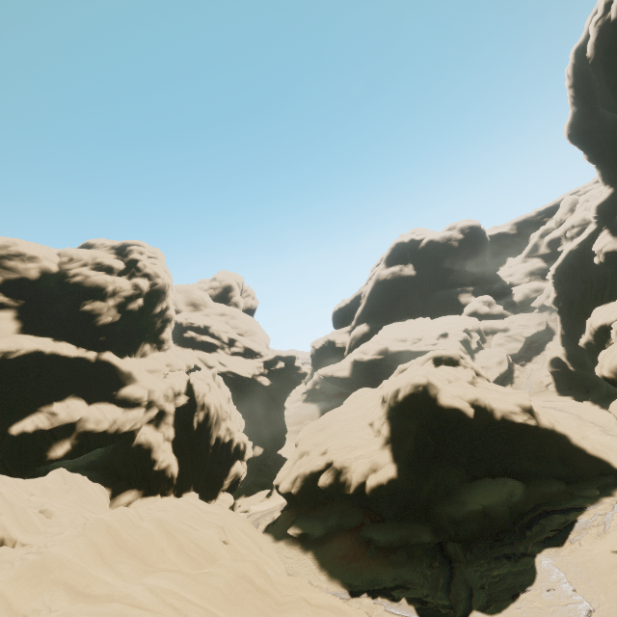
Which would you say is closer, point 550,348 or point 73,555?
point 73,555

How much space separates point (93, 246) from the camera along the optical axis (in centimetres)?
4341

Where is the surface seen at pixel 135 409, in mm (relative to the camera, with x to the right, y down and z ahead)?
(-16784, 9771, 29922)

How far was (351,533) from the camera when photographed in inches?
973

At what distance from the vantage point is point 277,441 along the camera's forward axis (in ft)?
187

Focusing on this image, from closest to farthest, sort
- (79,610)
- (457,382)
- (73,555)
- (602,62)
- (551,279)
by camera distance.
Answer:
(79,610)
(73,555)
(457,382)
(602,62)
(551,279)

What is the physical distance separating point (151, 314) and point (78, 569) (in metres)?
34.6

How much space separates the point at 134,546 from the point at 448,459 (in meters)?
24.9

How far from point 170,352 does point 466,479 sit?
34555 mm

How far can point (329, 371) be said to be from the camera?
234 feet

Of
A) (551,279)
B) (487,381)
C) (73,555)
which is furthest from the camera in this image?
(551,279)

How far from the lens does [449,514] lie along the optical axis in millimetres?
22312

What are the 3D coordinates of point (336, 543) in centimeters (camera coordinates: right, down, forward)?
(226, 1863, 2448)

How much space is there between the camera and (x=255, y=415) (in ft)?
173

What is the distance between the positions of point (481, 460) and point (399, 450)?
7888 mm

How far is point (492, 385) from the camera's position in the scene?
2917 centimetres

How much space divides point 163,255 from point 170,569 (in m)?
45.6

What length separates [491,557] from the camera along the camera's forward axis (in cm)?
1944

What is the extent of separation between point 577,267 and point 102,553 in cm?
5584

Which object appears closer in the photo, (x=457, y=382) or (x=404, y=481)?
(x=404, y=481)

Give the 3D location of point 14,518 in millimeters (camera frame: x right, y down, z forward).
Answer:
(-13062, 9330, 13727)

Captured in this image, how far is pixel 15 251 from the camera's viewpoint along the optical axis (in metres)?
34.6

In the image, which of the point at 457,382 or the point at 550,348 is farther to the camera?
the point at 550,348
